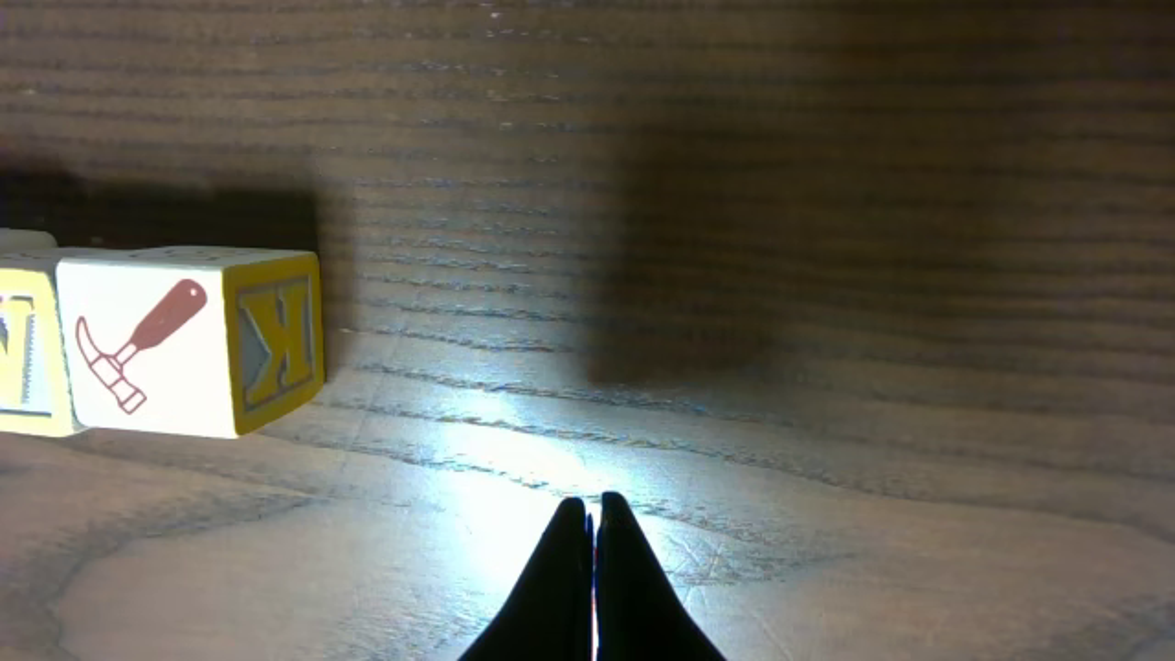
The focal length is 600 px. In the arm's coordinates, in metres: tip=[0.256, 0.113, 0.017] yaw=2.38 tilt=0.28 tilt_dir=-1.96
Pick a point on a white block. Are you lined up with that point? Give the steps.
White block: pixel (190, 318)
Where the gripper would land: (597, 469)
Offset right in the image ≈ -0.065 m
Offset up in the image ≈ 0.035 m
Image right, in the arm's axes = (cos(yaw), sin(yaw)) = (cos(2.38), sin(2.38)) = (-0.724, 0.690)
Image up, in the arm's axes = (-sin(yaw), cos(yaw)) = (-0.690, -0.724)
Move = offset right × image right + offset up × image up = -0.065 × (-0.724, 0.690) + 0.035 × (-0.690, -0.724) = (0.023, -0.070) m
Goal = tip + move = (0.256, 0.113) + (0.023, -0.070) = (0.279, 0.043) m
Distance to move = √(0.023² + (-0.070)²) = 0.074 m
Lined up (within 0.02 m)? 0.074 ≥ 0.02, so no
